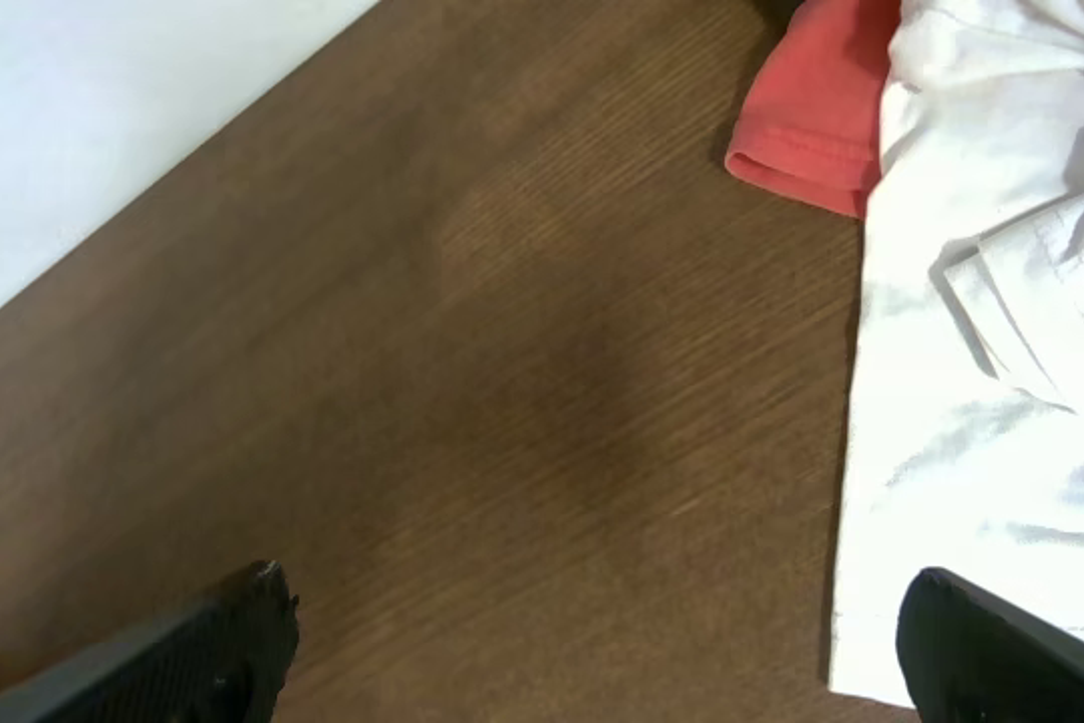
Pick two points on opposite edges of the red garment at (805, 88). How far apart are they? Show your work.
True size ≈ 3.8 cm
Edge pixels: (760, 74), (877, 110)
Size in the image = √((877 − 760)² + (110 − 74)²) = 122 px
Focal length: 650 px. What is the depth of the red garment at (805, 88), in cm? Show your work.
Depth = focal length × true size / size in the image = 650 × 3.8 / 122 = 20.2 cm
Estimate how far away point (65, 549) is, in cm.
29.1
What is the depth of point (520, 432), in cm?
22.7
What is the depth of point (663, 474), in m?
0.208
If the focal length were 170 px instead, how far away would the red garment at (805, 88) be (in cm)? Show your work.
Depth = focal length × true size / size in the image = 170 × 3.8 / 122 = 5.3 cm
